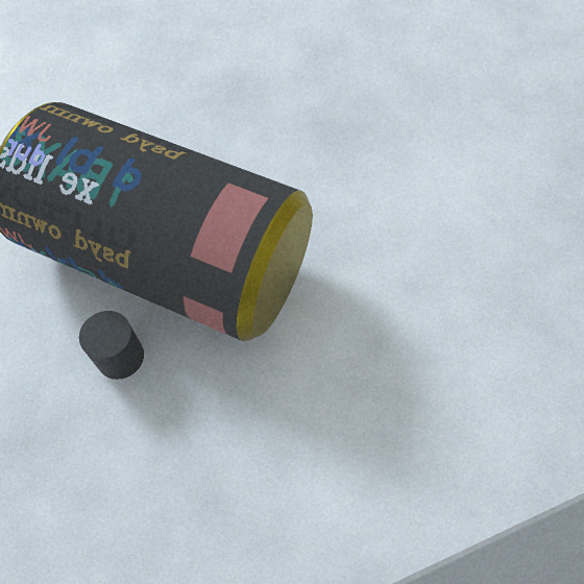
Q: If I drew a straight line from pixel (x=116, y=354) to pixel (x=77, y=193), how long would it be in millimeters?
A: 65
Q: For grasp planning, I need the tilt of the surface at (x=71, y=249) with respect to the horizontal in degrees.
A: 73
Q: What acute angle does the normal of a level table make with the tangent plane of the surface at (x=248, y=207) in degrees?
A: 85
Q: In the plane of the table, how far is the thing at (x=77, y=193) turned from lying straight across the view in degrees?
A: 25
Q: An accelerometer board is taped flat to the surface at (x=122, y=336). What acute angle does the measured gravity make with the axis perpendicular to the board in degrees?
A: 0
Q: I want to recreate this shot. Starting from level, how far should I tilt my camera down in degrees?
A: 63
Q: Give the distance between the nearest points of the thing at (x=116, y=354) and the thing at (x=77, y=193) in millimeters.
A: 10
